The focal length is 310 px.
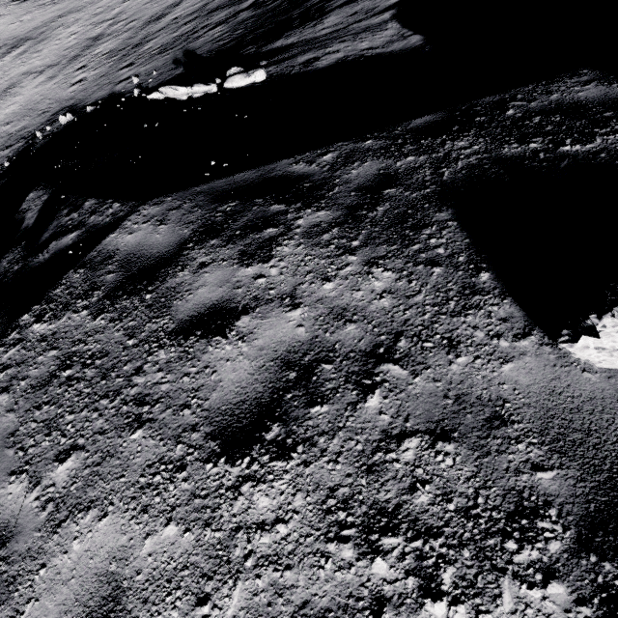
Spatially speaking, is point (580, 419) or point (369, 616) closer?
point (369, 616)

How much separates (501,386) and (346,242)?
1.73m

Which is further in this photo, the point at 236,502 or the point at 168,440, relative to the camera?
the point at 168,440

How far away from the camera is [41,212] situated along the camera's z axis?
231 inches

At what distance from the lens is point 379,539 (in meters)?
1.70

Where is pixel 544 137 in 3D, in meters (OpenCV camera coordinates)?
(2.62, -1.91, 3.45)

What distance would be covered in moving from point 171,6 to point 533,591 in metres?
36.1

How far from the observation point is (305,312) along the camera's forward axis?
102 inches

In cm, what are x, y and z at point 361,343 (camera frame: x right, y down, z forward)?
(40, 26, 233)

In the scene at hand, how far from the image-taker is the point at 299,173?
3.91 m

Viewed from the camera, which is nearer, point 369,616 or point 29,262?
point 369,616

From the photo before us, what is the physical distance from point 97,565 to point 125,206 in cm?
410

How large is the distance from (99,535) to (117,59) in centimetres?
2994

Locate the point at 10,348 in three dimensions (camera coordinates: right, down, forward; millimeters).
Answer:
(-3062, 401, 3166)

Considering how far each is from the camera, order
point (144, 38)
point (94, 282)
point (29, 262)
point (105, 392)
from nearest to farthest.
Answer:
point (105, 392) → point (94, 282) → point (29, 262) → point (144, 38)

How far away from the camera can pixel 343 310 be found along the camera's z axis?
8.29 ft

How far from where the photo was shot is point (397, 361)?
2193mm

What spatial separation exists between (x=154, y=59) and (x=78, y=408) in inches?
909

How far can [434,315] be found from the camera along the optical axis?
91.5 inches

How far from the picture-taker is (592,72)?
13.7 feet

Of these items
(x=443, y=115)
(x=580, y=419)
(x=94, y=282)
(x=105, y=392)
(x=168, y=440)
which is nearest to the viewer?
(x=580, y=419)

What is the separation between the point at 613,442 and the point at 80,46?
4031 centimetres

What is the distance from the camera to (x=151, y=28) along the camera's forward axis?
2306cm
